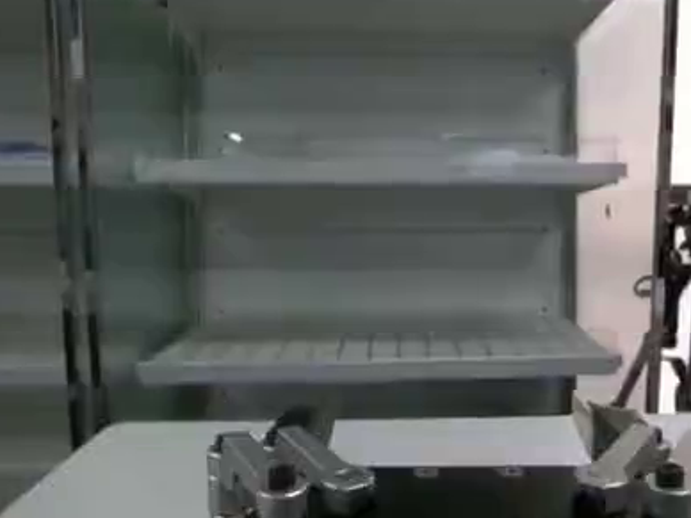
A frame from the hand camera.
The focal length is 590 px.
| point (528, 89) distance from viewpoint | 141.1 cm |
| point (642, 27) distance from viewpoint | 139.5 cm |
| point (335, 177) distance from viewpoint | 105.9 cm |
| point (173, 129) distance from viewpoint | 138.5 cm |
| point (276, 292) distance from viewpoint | 146.2 cm |
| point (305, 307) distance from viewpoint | 145.8 cm |
